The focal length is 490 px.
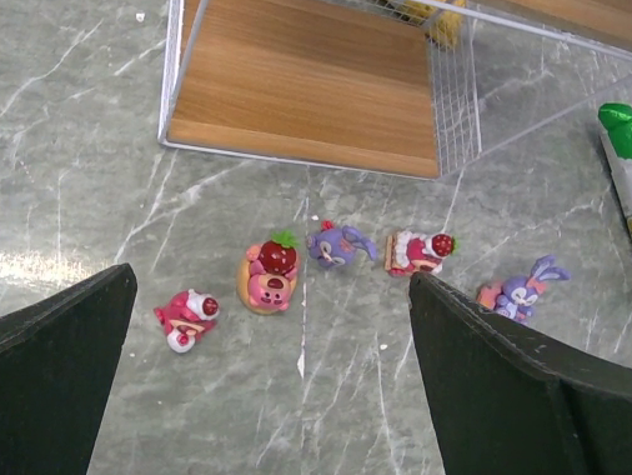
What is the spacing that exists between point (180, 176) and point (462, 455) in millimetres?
381

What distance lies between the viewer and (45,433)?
96mm

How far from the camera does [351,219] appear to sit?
502 mm

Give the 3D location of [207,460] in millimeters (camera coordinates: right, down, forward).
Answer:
(-89, 182, 400)

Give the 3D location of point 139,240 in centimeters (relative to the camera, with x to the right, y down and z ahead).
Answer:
(-15.2, 0.3, 41.3)

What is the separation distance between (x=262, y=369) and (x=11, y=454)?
14.06 inches

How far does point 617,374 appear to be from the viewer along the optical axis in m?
0.076

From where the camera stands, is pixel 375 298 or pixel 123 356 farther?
pixel 375 298

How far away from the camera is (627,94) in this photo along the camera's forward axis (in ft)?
2.427

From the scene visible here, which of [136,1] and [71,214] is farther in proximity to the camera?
[136,1]

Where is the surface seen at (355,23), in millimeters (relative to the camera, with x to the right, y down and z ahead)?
(44, -241, 544)

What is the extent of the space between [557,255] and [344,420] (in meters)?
0.341

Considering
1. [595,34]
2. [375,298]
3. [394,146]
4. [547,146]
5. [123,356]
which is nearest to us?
[595,34]

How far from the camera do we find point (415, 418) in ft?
1.585

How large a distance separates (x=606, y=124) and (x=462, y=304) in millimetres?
653

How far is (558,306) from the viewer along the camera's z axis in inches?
23.22

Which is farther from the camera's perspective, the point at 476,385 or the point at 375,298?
the point at 375,298

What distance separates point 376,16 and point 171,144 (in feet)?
0.952

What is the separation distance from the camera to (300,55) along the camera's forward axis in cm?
50.4

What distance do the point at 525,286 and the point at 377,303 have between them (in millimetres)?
153

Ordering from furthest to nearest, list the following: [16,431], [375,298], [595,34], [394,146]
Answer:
[394,146] > [375,298] > [595,34] > [16,431]

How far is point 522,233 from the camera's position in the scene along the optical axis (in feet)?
1.944

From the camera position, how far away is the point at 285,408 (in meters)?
0.434
